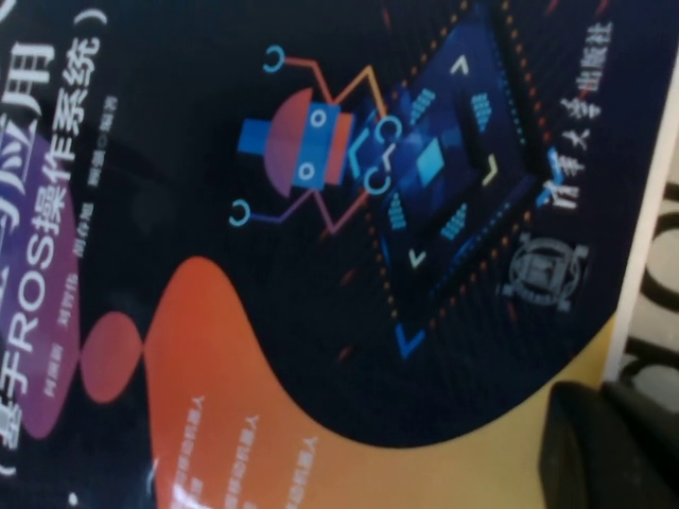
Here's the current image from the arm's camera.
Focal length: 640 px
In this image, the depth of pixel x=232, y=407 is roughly 158 millimeters.
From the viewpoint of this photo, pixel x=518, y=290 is 128 millimeters away.
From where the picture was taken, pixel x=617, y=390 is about 116 millimeters away.
